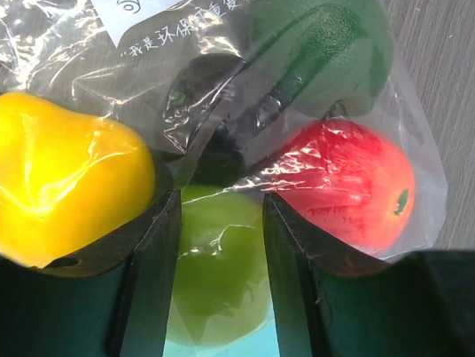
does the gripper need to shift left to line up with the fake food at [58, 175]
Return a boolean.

True

